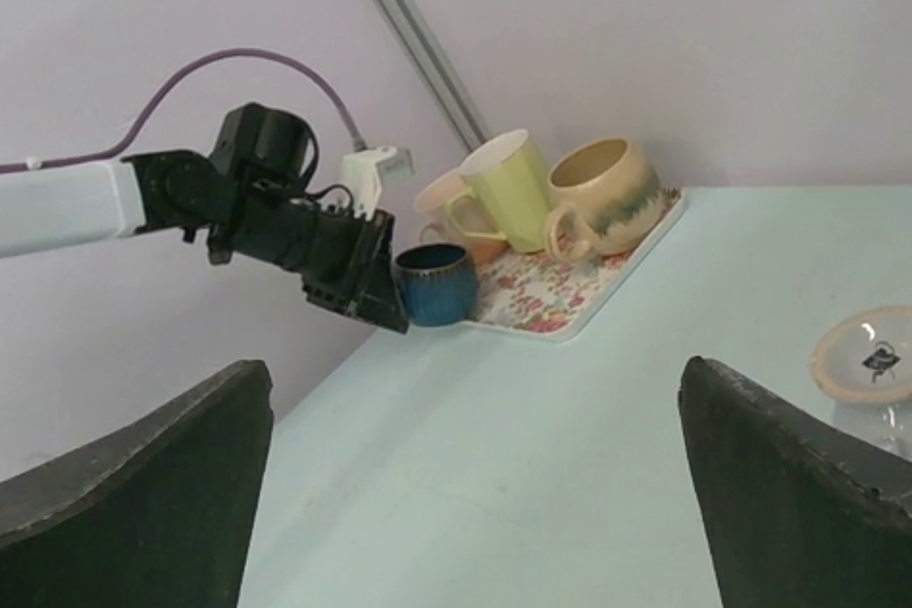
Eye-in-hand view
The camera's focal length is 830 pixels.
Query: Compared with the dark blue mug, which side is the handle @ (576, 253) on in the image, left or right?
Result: right
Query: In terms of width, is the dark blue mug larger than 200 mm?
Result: no
